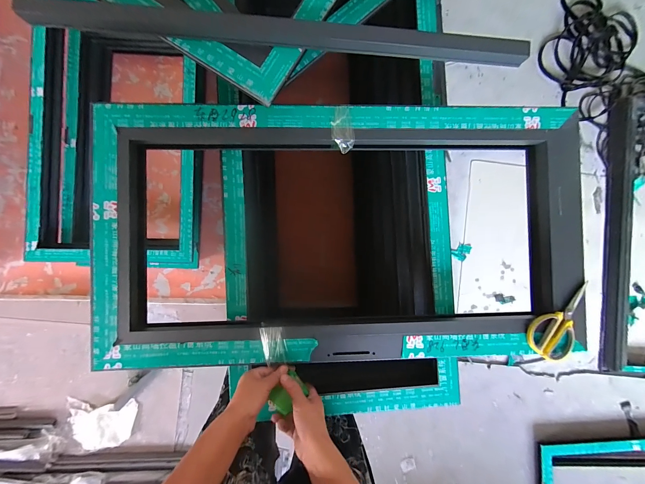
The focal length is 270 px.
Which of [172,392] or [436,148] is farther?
[172,392]

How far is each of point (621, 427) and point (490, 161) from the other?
142.9 centimetres

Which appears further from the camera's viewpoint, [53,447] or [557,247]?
[53,447]

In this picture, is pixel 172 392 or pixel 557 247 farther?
pixel 172 392

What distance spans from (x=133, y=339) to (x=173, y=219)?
2.758ft

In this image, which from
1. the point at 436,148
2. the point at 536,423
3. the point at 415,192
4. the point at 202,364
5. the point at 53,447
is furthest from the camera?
the point at 536,423

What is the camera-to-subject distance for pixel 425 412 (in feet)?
4.228

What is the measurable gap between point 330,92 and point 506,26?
0.952m

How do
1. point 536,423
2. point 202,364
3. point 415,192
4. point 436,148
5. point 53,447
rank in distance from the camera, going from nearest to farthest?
point 202,364 → point 436,148 → point 415,192 → point 53,447 → point 536,423

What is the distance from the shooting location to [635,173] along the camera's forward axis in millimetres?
1316

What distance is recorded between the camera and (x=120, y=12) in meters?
0.449

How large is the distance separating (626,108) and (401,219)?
4.940ft

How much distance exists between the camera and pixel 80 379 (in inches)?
45.03

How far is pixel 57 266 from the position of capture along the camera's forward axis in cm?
115.3

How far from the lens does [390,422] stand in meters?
1.273

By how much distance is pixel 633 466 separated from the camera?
1313 millimetres

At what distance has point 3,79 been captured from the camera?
1.148m

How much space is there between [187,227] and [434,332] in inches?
34.97

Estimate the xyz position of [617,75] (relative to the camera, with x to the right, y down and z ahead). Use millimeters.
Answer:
(1453, -822, 1341)

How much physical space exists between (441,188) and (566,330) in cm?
35.9

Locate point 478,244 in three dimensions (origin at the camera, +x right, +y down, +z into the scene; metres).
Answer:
(0.793, 0.012, 1.385)

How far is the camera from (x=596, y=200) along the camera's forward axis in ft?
4.448

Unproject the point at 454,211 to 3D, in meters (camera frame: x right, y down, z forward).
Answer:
(0.656, -0.152, 1.349)
